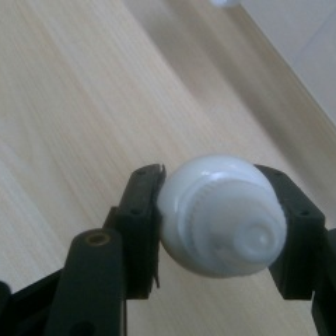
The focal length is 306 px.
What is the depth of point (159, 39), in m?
0.18
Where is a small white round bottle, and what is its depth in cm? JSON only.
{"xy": [220, 213], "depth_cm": 6.7}
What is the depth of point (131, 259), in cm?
7.4
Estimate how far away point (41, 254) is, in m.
0.17
